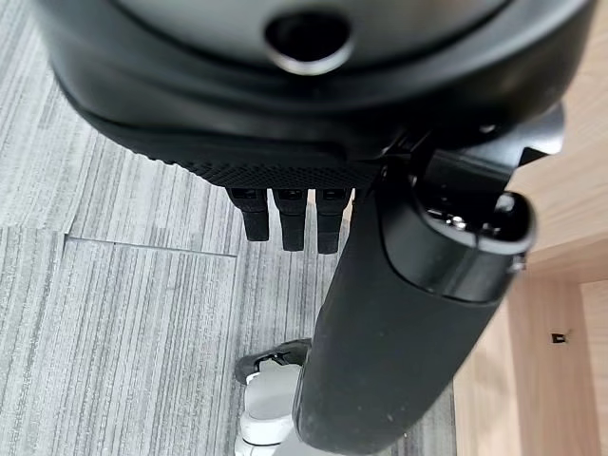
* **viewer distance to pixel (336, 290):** 6.6 cm
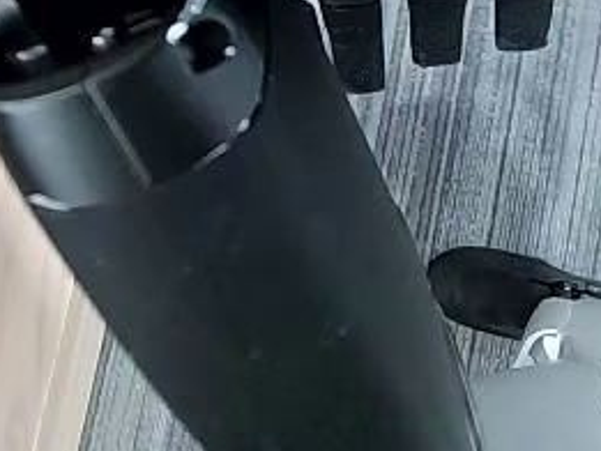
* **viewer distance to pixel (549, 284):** 54.3 cm
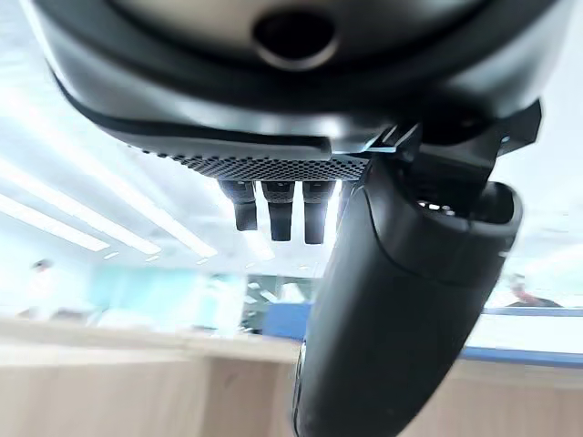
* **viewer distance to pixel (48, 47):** 4.3 cm
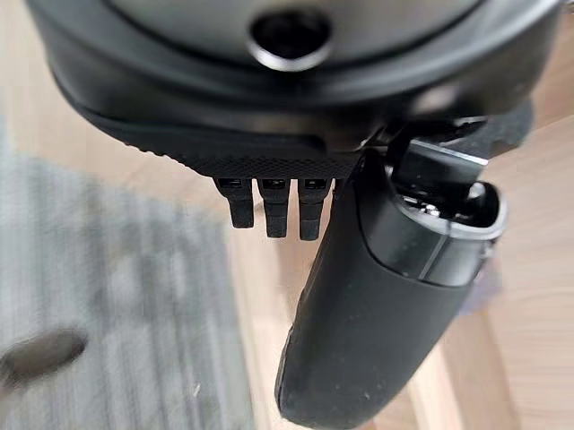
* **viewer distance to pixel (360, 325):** 6.2 cm
